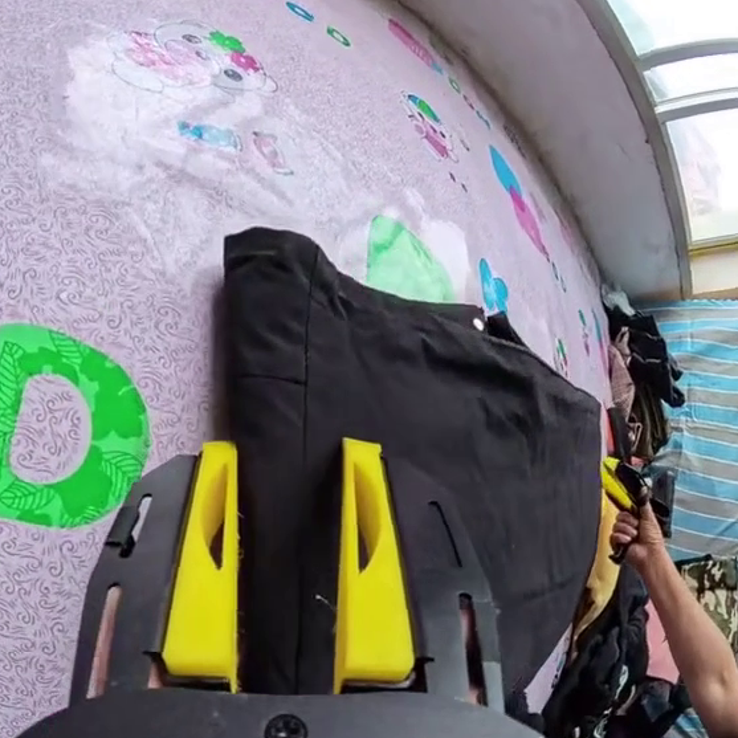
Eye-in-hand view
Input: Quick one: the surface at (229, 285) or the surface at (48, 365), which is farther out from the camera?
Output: surface at (229, 285)
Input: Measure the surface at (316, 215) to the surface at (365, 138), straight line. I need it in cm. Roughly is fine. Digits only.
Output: 15
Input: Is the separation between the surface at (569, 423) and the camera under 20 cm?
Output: no
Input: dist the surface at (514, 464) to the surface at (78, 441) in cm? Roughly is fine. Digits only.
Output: 33
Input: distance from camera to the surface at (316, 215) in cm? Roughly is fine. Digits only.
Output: 26
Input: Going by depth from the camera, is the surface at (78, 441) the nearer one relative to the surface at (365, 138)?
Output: yes
